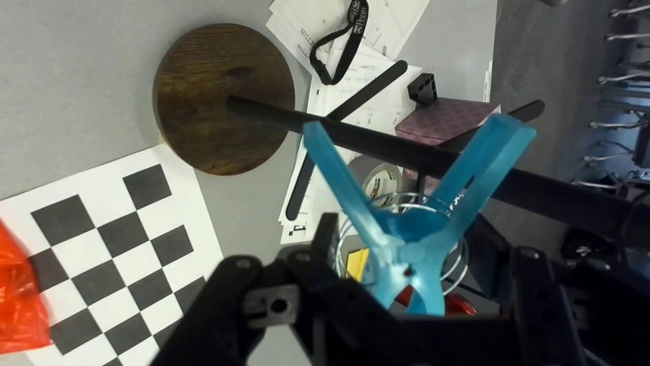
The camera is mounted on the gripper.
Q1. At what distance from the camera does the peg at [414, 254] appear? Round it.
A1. It's about 6 inches away.

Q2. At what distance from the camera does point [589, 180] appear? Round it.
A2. It's about 170 inches away.

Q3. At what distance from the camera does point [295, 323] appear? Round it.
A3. It's about 5 inches away.

